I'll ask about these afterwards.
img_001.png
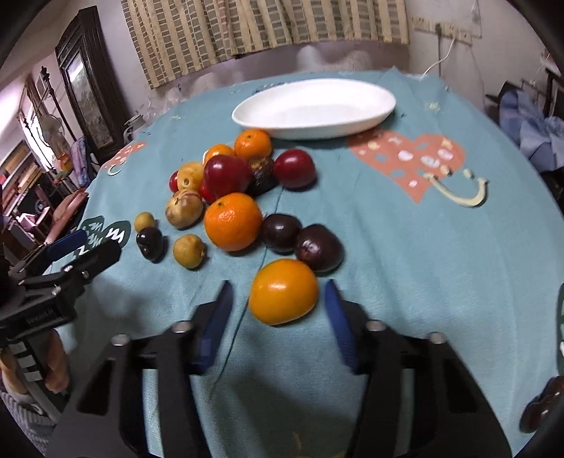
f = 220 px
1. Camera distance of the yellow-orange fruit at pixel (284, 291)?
111 mm.
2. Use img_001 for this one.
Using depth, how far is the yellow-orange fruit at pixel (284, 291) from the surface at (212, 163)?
123 mm.
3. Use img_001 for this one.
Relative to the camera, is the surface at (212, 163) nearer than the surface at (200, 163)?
Yes.
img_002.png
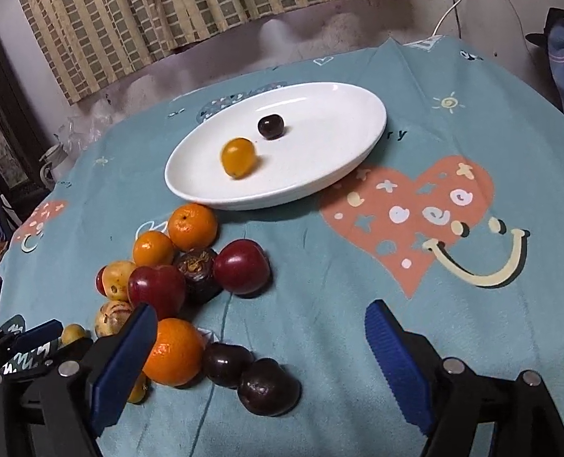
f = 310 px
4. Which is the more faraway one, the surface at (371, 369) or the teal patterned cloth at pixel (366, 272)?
The teal patterned cloth at pixel (366, 272).
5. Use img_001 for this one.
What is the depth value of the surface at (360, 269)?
138 mm.
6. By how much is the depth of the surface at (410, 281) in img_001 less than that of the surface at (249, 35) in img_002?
822 mm.
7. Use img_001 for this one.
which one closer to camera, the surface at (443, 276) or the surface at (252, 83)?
The surface at (443, 276).
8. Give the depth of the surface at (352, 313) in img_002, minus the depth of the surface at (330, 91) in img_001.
-167 mm.
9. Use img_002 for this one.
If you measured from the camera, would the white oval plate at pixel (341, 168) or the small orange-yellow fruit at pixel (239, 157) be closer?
The white oval plate.
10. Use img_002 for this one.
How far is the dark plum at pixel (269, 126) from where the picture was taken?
356 mm.
